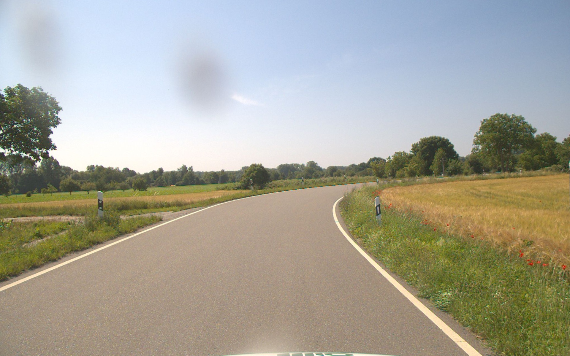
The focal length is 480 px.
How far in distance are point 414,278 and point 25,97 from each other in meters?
35.6

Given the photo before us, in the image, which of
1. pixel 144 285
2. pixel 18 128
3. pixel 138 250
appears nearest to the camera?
pixel 144 285

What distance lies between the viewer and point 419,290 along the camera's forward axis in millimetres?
6672

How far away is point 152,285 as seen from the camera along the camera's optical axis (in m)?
6.79

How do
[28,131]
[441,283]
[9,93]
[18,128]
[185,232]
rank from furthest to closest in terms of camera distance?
1. [18,128]
2. [9,93]
3. [28,131]
4. [185,232]
5. [441,283]

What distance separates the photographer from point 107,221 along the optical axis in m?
12.4

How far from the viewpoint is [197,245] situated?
1077cm

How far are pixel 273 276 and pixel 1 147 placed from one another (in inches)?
1549

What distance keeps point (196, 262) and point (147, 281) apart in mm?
1766

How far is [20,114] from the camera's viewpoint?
112ft

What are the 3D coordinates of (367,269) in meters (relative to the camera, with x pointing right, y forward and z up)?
(1.34, 8.16, -1.54)

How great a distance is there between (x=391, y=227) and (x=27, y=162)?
101ft

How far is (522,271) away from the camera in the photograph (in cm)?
700

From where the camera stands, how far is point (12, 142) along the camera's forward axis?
36.1 m

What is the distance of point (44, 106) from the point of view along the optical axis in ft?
117

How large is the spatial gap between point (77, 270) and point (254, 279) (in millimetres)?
2994

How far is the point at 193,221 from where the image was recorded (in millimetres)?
16353

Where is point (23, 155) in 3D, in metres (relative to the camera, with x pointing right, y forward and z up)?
(-19.00, 34.24, 1.35)

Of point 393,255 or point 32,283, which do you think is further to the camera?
point 393,255

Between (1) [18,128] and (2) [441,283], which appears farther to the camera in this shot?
(1) [18,128]

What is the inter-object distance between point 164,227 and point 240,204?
1025 centimetres

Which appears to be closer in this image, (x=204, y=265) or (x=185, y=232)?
(x=204, y=265)

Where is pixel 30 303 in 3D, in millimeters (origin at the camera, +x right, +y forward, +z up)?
(-3151, 5830, -1495)
